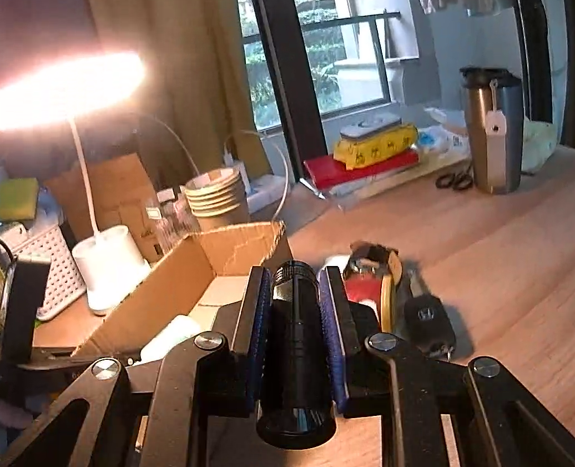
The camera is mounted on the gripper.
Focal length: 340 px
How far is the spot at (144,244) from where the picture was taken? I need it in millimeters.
483 millimeters

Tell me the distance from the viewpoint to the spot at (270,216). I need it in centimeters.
54.6 centimeters

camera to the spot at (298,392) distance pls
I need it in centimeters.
8.6 centimeters

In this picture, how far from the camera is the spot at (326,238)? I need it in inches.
17.7 inches

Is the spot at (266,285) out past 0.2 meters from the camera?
no

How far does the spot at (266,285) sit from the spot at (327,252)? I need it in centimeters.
31.3 centimeters

